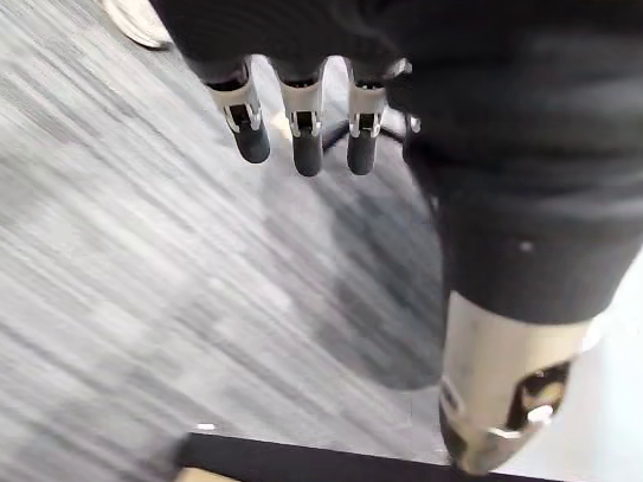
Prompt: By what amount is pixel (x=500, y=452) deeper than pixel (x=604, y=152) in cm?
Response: 4.7

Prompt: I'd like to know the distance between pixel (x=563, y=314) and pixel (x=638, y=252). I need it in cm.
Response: 1.6

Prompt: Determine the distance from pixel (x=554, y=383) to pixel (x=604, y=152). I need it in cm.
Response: 5.6

